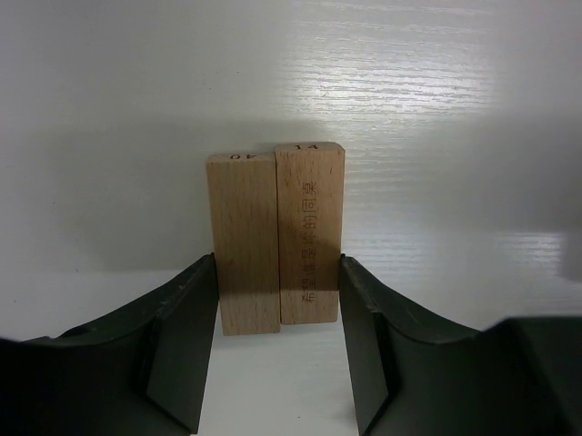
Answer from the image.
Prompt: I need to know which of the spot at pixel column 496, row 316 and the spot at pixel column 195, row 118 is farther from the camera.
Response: the spot at pixel column 496, row 316

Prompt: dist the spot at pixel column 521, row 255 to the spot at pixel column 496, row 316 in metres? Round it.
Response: about 0.04 meters

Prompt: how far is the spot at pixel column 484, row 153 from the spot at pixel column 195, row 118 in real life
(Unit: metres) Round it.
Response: about 0.12 meters

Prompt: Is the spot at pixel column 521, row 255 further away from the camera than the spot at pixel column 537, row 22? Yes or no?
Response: yes

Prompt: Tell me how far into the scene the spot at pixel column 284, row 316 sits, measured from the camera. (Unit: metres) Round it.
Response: about 0.15 meters

